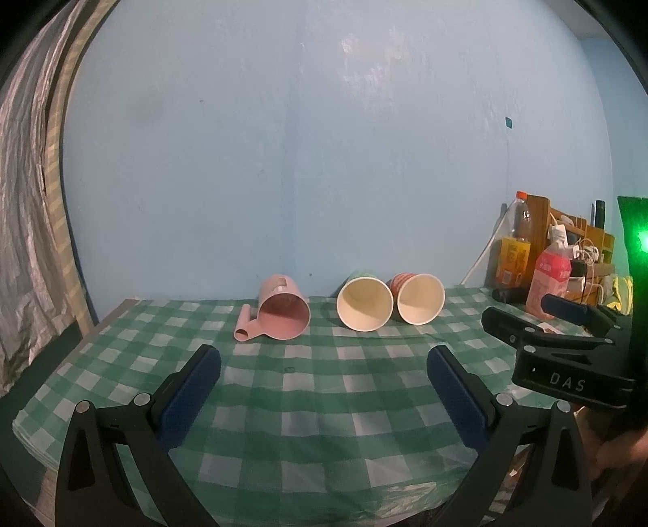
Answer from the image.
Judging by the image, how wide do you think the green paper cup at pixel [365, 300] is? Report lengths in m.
0.089 meters

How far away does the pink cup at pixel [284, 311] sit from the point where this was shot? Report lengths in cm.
41.2 centimeters

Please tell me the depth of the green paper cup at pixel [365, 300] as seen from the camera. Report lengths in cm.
41.0 centimeters

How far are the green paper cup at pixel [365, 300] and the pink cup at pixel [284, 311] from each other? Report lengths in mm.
137 millimeters

